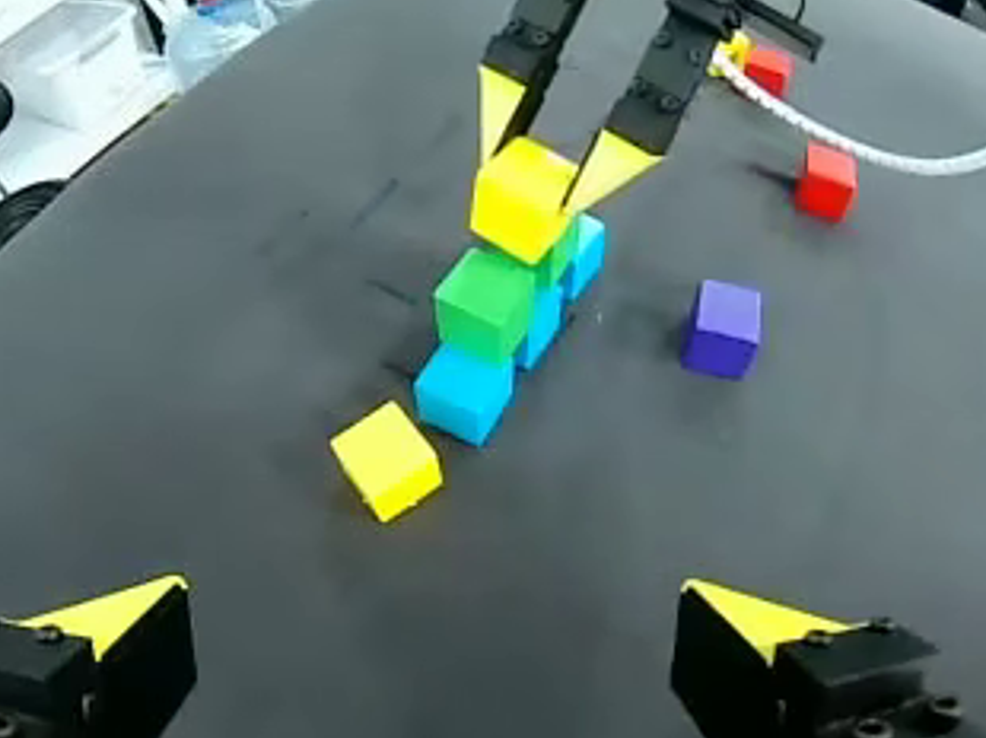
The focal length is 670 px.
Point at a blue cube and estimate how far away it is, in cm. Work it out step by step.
Pixel: (459, 392)
Edge pixels: (445, 432), (476, 359)
Apparent size = sqrt((476 - 445)**2 + (432 - 359)**2) = 79 px
Physical size ~ 3.3 cm
Distance = focal length * physical size / apparent size = 670 * 3.3 / 79 = 28.0 cm
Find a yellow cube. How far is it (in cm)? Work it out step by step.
Pixel: (389, 459)
Edge pixels: (363, 421), (416, 501)
Apparent size = sqrt((416 - 363)**2 + (501 - 421)**2) = 96 px
Physical size ~ 3.7 cm
Distance = focal length * physical size / apparent size = 670 * 3.7 / 96 = 25.8 cm
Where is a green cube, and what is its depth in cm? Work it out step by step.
Pixel: (488, 291)
Edge pixels: (443, 282), (525, 324)
Apparent size = sqrt((525 - 443)**2 + (324 - 282)**2) = 92 px
Physical size ~ 3.5 cm
Distance = focal length * physical size / apparent size = 670 * 3.5 / 92 = 25.5 cm
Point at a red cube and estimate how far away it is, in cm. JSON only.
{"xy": [828, 186], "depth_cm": 32.3}
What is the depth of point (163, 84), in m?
1.576
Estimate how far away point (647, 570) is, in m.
0.242
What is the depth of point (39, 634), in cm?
6.9
